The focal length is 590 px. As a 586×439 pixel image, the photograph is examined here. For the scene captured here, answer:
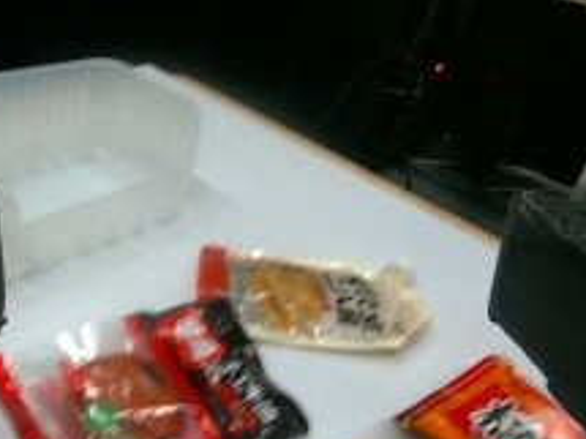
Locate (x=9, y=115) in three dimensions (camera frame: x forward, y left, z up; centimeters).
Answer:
(46.1, 23.6, 8.7)

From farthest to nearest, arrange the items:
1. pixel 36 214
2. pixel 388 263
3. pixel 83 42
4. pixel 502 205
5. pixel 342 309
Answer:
1. pixel 502 205
2. pixel 83 42
3. pixel 388 263
4. pixel 36 214
5. pixel 342 309

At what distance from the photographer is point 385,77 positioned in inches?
69.60

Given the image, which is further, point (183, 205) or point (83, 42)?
point (83, 42)

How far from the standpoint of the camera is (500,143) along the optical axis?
1769 mm

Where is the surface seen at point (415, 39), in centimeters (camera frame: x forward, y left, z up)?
(195.2, -38.0, 57.4)

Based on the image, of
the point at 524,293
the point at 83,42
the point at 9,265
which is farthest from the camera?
the point at 83,42

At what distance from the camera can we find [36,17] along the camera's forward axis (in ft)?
4.067

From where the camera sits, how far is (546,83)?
1886 mm

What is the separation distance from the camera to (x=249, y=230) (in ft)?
1.638

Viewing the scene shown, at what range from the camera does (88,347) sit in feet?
1.148

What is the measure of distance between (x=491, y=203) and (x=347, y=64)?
2.311ft

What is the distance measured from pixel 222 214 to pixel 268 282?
4.57 inches

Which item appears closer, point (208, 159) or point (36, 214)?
point (36, 214)

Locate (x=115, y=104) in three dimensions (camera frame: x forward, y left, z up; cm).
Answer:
(51.9, 16.1, 10.5)

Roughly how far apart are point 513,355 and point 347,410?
141 millimetres

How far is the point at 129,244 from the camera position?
0.445 metres

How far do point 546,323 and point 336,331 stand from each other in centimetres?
31.9

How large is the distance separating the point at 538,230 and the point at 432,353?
35.2 centimetres

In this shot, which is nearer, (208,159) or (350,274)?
(350,274)

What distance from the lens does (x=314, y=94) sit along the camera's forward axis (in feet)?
5.699

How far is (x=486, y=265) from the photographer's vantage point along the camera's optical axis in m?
0.533

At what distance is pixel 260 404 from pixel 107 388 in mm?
84
